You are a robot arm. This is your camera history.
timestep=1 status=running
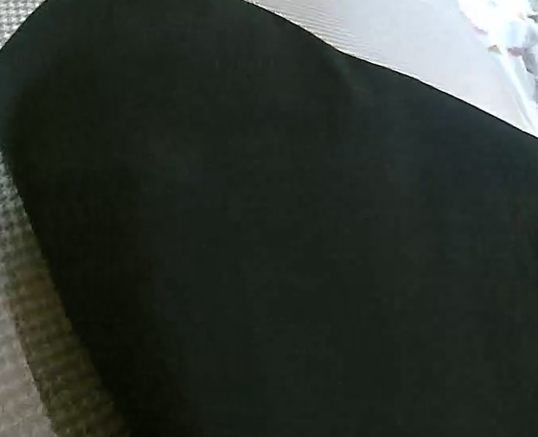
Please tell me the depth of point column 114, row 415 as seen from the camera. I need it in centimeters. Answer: 10.1 cm
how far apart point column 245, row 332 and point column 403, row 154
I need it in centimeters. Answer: 10.3 cm
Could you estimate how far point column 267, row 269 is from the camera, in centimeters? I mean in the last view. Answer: 12.3 cm
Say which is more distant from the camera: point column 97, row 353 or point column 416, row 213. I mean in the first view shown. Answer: Point column 416, row 213
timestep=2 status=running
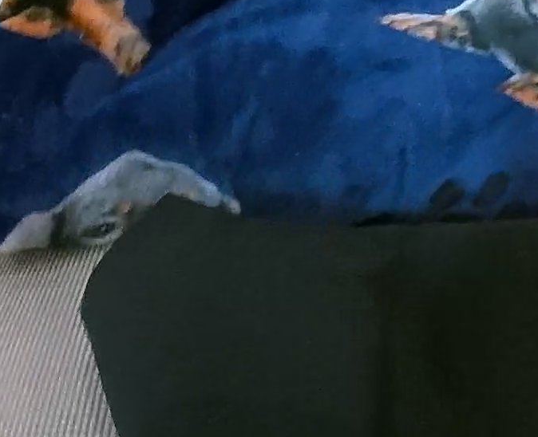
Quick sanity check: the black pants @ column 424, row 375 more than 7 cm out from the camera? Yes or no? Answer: Yes
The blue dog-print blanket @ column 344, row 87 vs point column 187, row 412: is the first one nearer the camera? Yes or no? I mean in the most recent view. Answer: No
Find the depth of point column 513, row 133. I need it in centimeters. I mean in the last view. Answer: 21.3 cm
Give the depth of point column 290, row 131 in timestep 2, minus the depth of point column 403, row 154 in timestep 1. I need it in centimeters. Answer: 3.8 cm
